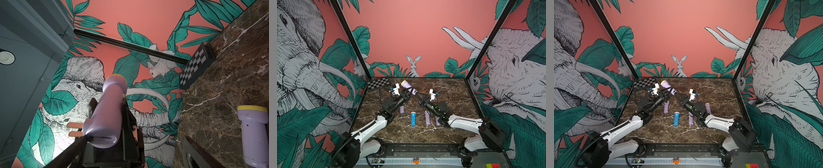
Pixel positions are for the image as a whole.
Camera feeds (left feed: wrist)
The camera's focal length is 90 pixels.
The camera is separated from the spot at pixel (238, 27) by 35.1 centimetres.
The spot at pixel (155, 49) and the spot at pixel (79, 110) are 69.1 centimetres apart.
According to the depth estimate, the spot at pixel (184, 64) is 73.6 centimetres from the camera.
